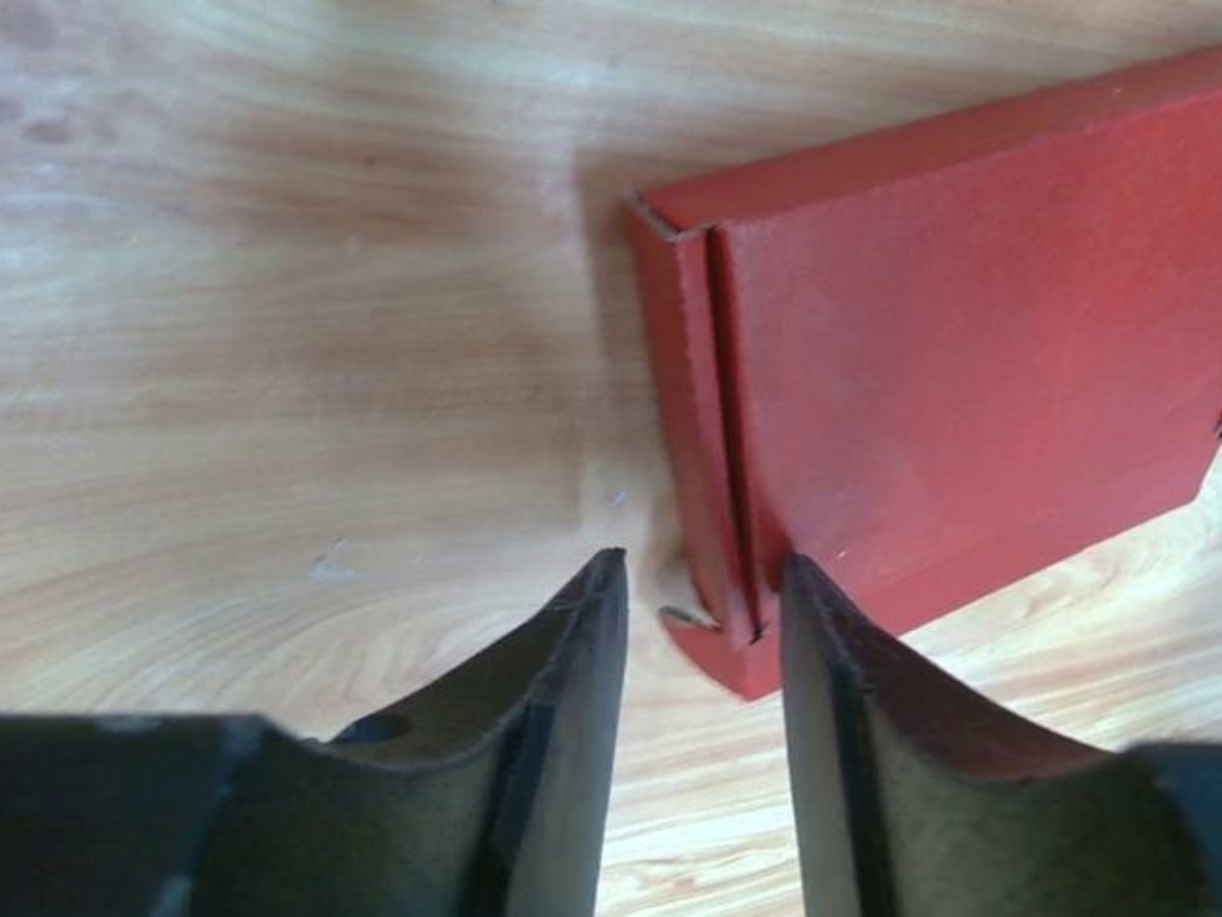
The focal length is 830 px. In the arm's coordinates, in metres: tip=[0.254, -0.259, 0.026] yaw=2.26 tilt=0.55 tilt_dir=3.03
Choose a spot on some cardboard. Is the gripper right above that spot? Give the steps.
Cardboard: at (955, 293)
Where the gripper would land: (700, 566)
Offset right in the picture ≈ 0.041 m
Offset up in the picture ≈ 0.048 m
Picture right, in the arm's axes = (cos(yaw), sin(yaw)) = (cos(2.26), sin(2.26)) = (-0.636, 0.772)
Picture up, in the arm's axes = (-sin(yaw), cos(yaw)) = (-0.772, -0.636)
Move = offset right × picture right + offset up × picture up = 0.041 × (-0.636, 0.772) + 0.048 × (-0.772, -0.636) = (-0.063, 0.001) m
Target = tip + move = (0.254, -0.259) + (-0.063, 0.001) = (0.191, -0.258) m
Distance to move = √((-0.063)² + 0.001²) = 0.063 m
Lined up (within 0.02 m)? 0.063 ≥ 0.02, so no
